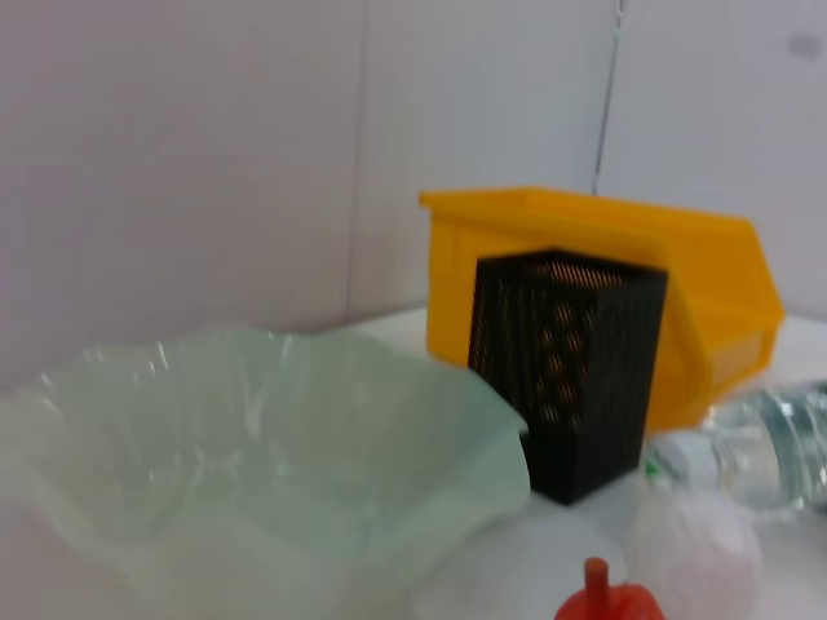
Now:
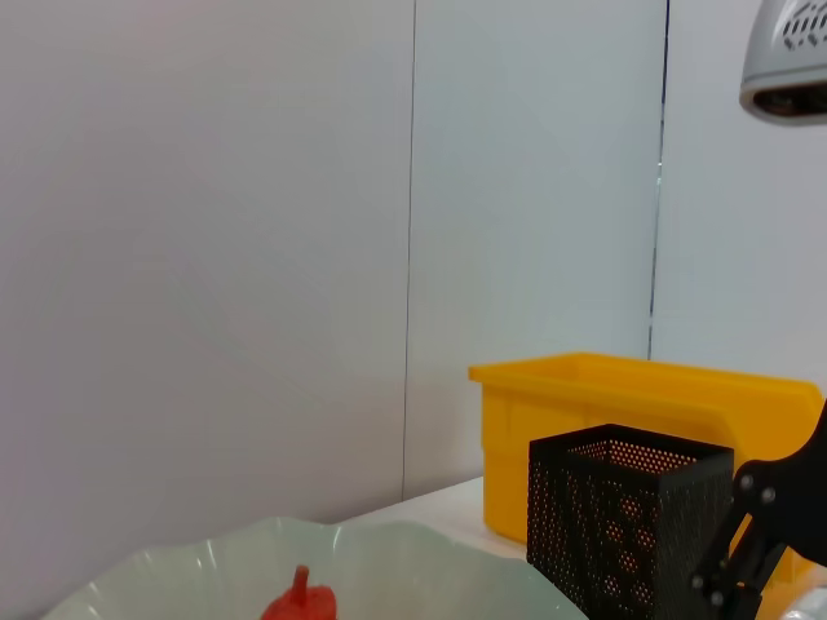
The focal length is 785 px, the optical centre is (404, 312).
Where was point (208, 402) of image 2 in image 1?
[153, 216]
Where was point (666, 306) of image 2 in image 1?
[614, 149]
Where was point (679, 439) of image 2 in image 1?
[617, 260]
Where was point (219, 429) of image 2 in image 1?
[164, 245]
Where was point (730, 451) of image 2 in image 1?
[665, 274]
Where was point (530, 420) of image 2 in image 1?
[477, 245]
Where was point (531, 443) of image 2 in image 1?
[478, 262]
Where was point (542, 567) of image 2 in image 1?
[480, 374]
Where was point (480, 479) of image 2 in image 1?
[422, 309]
